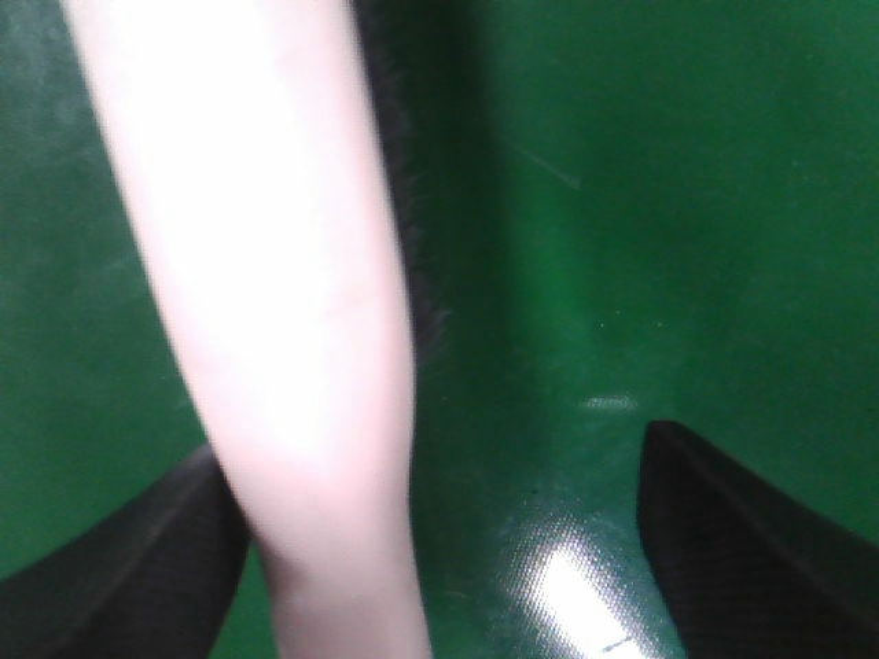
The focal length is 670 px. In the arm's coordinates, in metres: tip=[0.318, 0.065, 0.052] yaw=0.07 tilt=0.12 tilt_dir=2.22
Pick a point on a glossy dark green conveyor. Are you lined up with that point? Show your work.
Glossy dark green conveyor: pixel (646, 175)
Where the gripper would land: (451, 379)
Error right in the image ≈ 0.043 m
Error up in the image ≈ 0.050 m
Image right, in the arm's axes = (cos(yaw), sin(yaw)) = (cos(0.07), sin(0.07)) = (0.998, 0.070)
Image up, in the arm's axes = (-sin(yaw), cos(yaw)) = (-0.070, 0.998)
Move = error right · image right + error up · image up = 0.043 · (0.998, 0.070) + 0.050 · (-0.070, 0.998) = (0.039, 0.053) m
Target = tip + move = (0.318, 0.065) + (0.039, 0.053) = (0.357, 0.118) m
Length of the move = √(0.039² + 0.053²) = 0.066 m
Lined up (within 0.02 m)? 0.066 ≥ 0.02, so no
